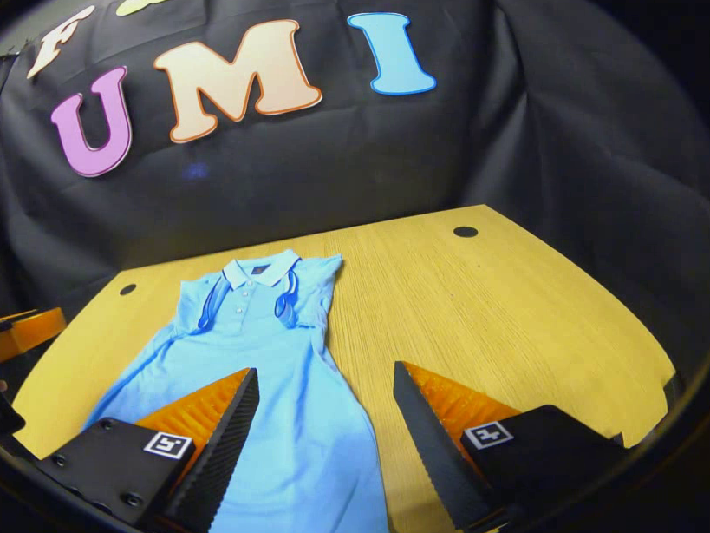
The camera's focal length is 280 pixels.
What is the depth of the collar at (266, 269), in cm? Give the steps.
True size ≈ 14.0 cm
Edges: (226, 278), (292, 265)
Apparent size = √((292 - 226)² + (278 - 265)²) = 67 px
Depth = focal length × true size / apparent size = 280 × 14.0 / 67 = 58.5 cm
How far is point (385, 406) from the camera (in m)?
0.241
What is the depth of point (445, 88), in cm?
53.0
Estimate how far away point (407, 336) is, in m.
0.329
